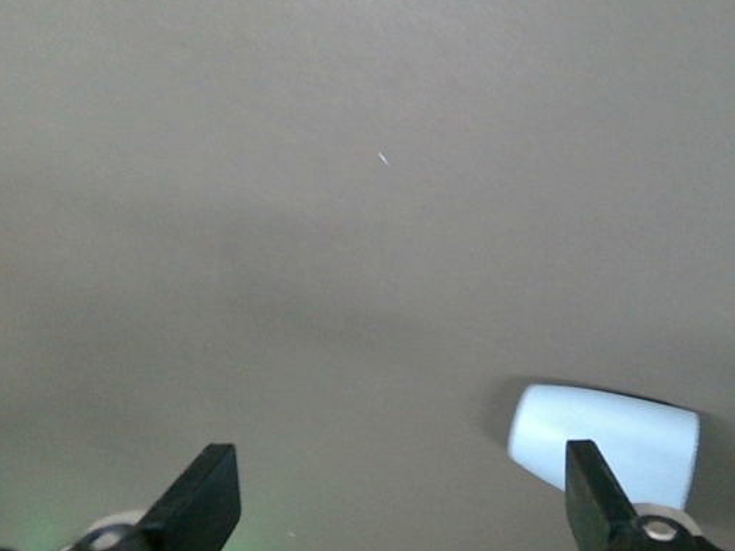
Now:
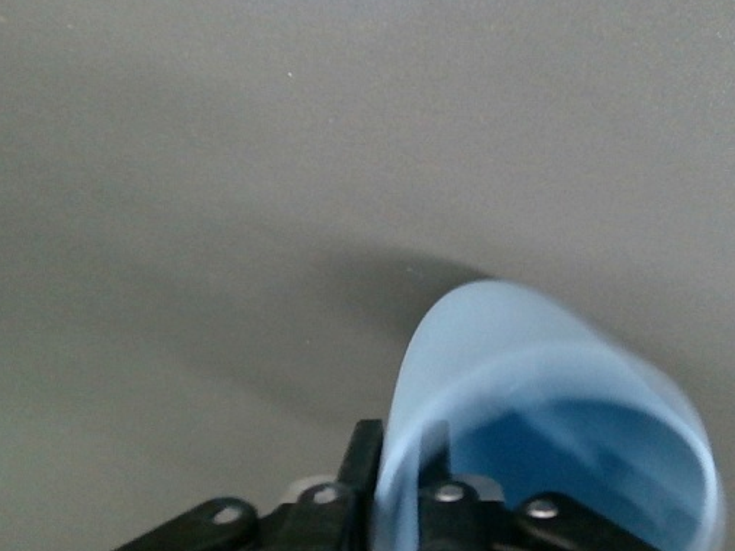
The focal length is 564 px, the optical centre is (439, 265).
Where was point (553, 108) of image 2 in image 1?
[616, 252]
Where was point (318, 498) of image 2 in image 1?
on the gripper
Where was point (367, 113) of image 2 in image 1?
[517, 270]
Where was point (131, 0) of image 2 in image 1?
[398, 236]
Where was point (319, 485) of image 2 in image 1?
on the gripper
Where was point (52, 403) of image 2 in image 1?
[370, 445]
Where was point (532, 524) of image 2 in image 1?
on the gripper
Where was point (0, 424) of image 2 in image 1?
[345, 459]
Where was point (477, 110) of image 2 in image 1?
[575, 260]
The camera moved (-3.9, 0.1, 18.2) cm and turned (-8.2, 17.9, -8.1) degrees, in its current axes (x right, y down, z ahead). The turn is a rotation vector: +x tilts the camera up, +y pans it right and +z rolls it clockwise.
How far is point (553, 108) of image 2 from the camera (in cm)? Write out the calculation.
Same point in image 1: (616, 252)
Lens distortion: small
With the camera's turn undone = (616, 252) rotated by (8.2, -17.9, 8.1) degrees = (441, 185)
Parallax in x = 441 - 553 = -112 px
Pixels from centre = 441 - 439 = 2 px
Depth = (focal length * move right - pixels from centre * move ahead) / parallax = (564 * (-3.9) - 2 * 18.2) / (-112) = (-2199.6 - 36.4) / (-112) = -2236 / (-112) = 20.0 cm
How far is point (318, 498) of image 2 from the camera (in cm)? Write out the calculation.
Same point in image 1: it moves with the camera, so can't triangulate
Depth ≈ 11.7 cm
